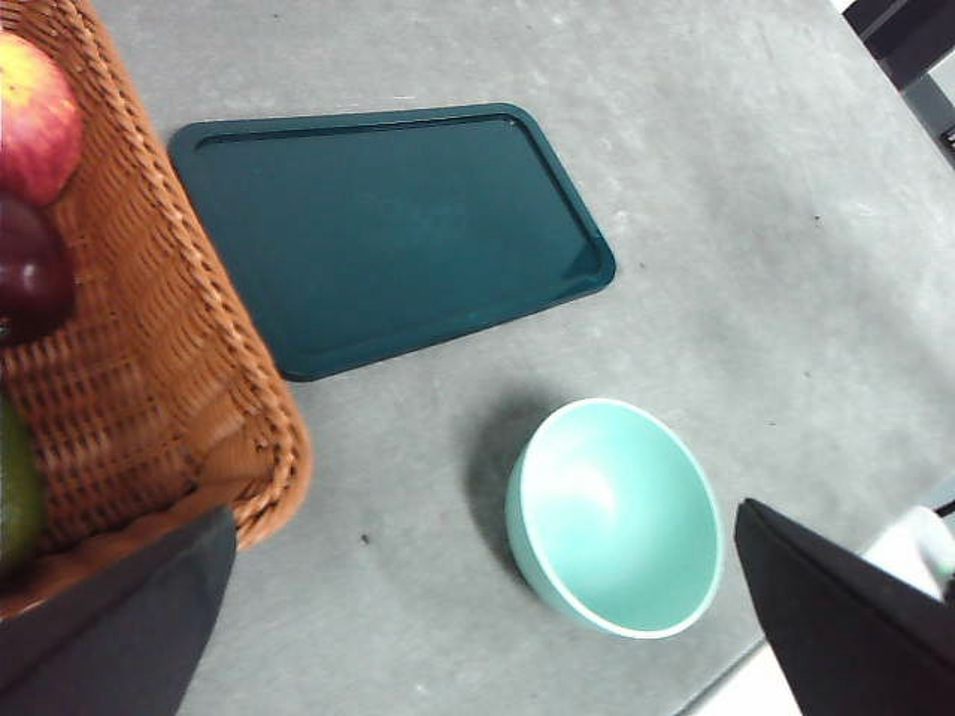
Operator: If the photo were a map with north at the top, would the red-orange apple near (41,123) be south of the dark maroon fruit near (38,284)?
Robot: no
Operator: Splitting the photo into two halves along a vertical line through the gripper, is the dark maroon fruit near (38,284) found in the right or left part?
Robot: left
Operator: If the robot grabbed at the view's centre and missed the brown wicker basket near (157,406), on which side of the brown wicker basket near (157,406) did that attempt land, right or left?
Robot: right
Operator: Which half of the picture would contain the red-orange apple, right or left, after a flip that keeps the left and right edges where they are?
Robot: left
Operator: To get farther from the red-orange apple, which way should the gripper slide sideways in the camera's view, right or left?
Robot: right
